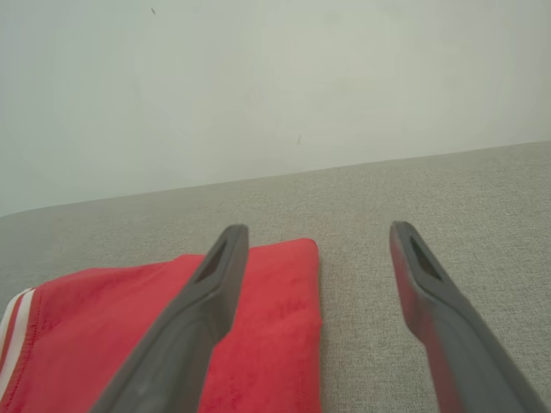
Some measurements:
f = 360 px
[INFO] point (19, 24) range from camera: 0.680 meters
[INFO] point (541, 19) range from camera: 0.475 meters
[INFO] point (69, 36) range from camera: 0.668 meters
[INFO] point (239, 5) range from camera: 0.577 meters
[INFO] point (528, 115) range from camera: 0.532 meters
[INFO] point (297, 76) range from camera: 0.601 meters
